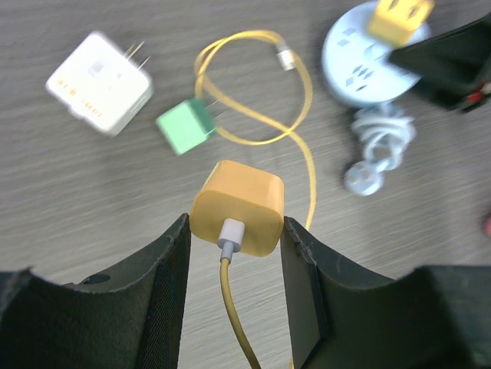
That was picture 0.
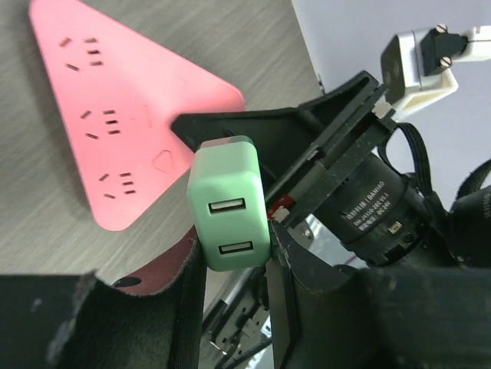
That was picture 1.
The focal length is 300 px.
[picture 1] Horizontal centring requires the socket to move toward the right.
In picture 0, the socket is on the right.
